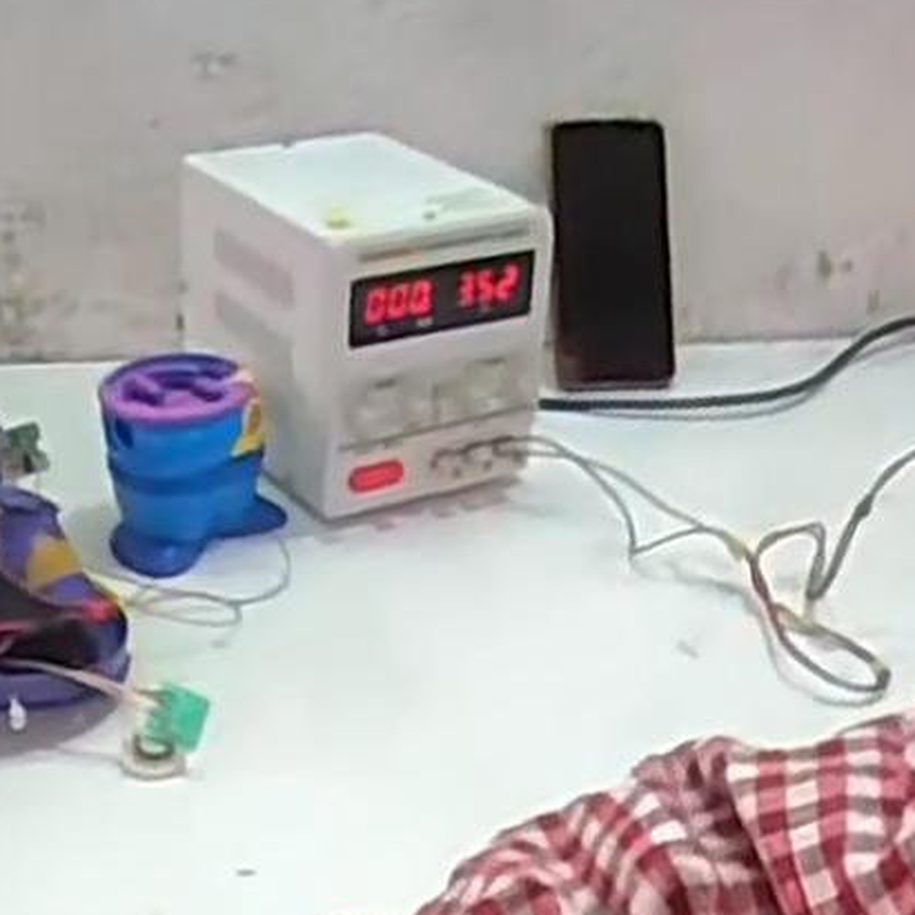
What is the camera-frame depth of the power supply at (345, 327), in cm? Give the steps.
Opposite edges: (359, 133), (359, 516)
Physical span parallel to the image plane ≈ 20.9 cm
Span in the image = 516 - 133 = 383 px
Focal length ≈ 1700 px
Depth = focal length * physical span / span in the image = 1700 * 20.9 / 383 = 92.8 cm
